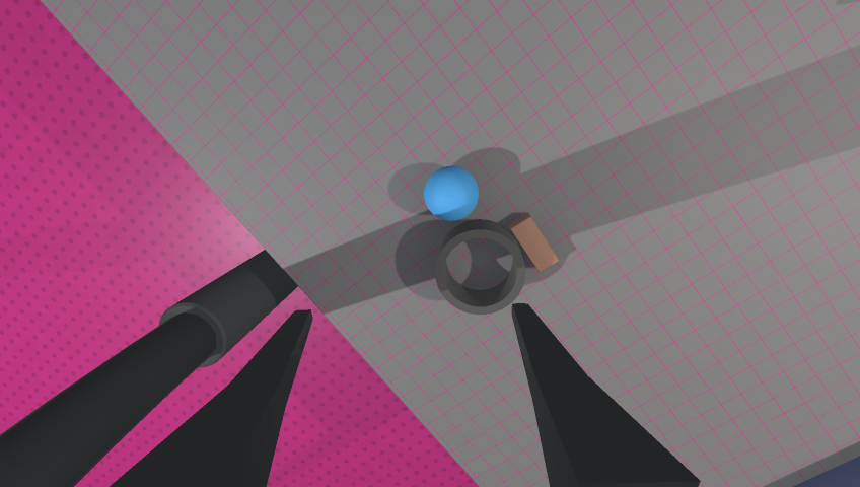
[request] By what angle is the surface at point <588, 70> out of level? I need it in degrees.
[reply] 0
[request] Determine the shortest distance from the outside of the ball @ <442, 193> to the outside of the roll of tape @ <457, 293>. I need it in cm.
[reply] 1.0
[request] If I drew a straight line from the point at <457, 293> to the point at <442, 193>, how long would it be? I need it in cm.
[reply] 11.8
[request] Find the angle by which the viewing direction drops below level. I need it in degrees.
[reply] 73
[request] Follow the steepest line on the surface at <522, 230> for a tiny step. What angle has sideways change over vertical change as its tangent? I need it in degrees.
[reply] 90
